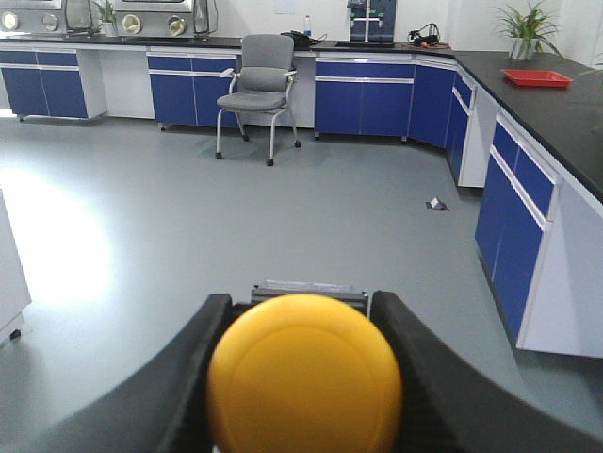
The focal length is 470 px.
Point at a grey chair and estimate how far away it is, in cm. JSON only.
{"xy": [259, 89], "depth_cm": 375.0}
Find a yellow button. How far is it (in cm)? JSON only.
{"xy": [303, 378], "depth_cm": 8.6}
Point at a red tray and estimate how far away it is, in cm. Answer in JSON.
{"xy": [535, 77], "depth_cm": 223.5}
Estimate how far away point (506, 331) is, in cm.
174.2
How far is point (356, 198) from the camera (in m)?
2.854
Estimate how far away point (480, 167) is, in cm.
283.2
